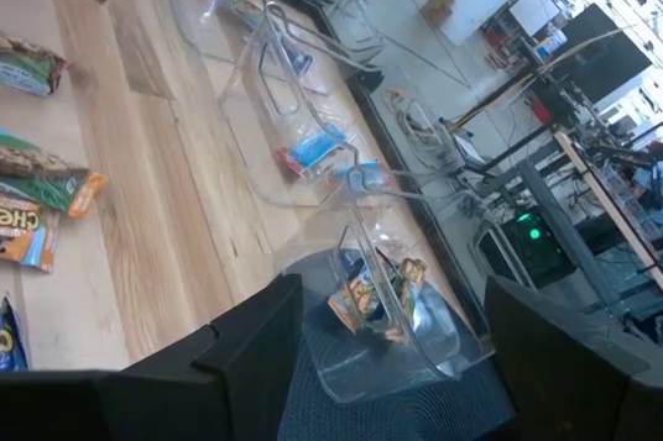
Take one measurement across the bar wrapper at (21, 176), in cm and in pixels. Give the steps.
True size: about 3.2 cm
Edge pixels: (14, 194), (34, 146)
Size in pixels = sqrt((34 - 14)^2 + (194 - 146)^2) = 52 px
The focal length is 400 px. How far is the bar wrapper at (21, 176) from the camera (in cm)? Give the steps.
Depth = focal length * true size / size in pixels = 400 * 3.2 / 52 = 24.6 cm
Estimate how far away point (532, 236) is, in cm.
277.5
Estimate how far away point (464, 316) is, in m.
0.53
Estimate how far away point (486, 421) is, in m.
0.43
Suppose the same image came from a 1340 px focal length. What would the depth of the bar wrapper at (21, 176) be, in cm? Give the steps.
Depth = focal length * true size / size in pixels = 1340 * 3.2 / 52 = 82.5 cm
